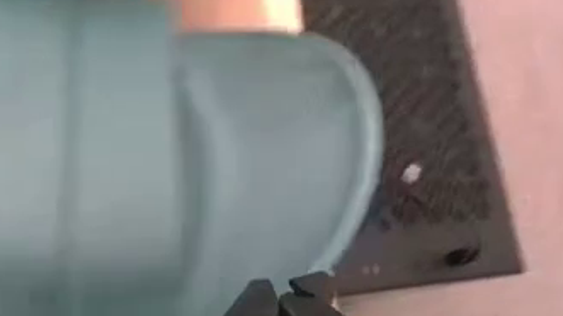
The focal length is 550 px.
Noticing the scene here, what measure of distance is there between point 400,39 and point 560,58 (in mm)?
964

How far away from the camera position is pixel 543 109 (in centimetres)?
144.5

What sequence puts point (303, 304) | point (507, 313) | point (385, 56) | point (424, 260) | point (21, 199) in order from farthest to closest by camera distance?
point (507, 313), point (385, 56), point (424, 260), point (21, 199), point (303, 304)

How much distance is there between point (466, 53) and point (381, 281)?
0.316m

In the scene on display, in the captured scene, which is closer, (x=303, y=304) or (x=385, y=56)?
(x=303, y=304)

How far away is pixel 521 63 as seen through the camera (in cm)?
147.3

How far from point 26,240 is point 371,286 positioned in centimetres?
53.0

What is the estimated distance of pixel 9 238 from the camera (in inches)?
4.60

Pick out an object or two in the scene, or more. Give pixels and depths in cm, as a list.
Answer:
- inner teal slide [16,186]: 12.1 cm
- dark mat [407,99]: 69.6 cm

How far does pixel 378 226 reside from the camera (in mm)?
633

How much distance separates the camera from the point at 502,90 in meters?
1.436

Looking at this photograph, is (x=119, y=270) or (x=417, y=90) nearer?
(x=119, y=270)

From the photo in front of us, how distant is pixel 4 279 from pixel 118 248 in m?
0.026

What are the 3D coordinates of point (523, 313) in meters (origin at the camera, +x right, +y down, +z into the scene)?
(0.533, 0.348, 1.266)

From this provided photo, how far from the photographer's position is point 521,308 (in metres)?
1.269

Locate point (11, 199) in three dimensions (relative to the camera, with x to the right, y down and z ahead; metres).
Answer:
(-0.062, 0.009, 0.120)

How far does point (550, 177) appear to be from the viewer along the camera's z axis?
4.556 feet

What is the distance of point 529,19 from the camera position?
4.994ft
